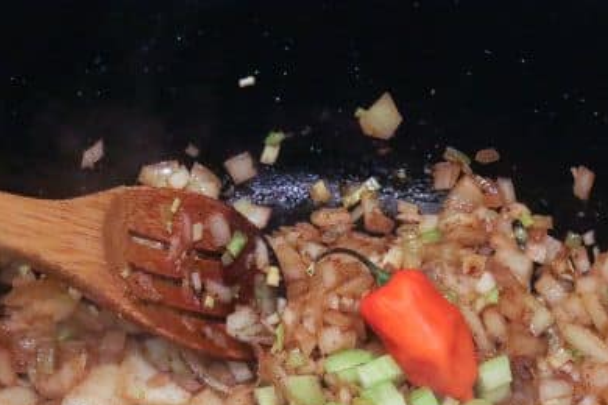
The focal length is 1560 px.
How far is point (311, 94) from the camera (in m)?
0.500
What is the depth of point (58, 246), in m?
0.430
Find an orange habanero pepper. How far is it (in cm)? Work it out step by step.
Position in the image: (420, 329)
Opposite edges: (348, 250), (473, 393)
Apparent size = √((473 - 348)² + (393 - 250)²) = 190 px
Actual size ≈ 5.7 cm
Distance from the camera = focal length · actual size / apparent size = 1560 · 5.7 / 190 = 46.8 cm
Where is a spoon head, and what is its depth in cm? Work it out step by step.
Position in the image: (181, 265)
Opposite edges: (125, 187), (247, 357)
Apparent size = √((247 - 125)² + (357 - 187)²) = 209 px
Actual size ≈ 6.2 cm
Distance from the camera = focal length · actual size / apparent size = 1560 · 6.2 / 209 = 46.3 cm
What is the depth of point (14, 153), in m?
0.468
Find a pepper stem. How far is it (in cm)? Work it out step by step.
Position in the image: (367, 262)
Opposite edges: (328, 250), (388, 278)
Apparent size = √((388 - 328)² + (278 - 250)²) = 66 px
Actual size ≈ 2.1 cm
Distance from the camera = focal length · actual size / apparent size = 1560 · 2.1 / 66 = 49.6 cm
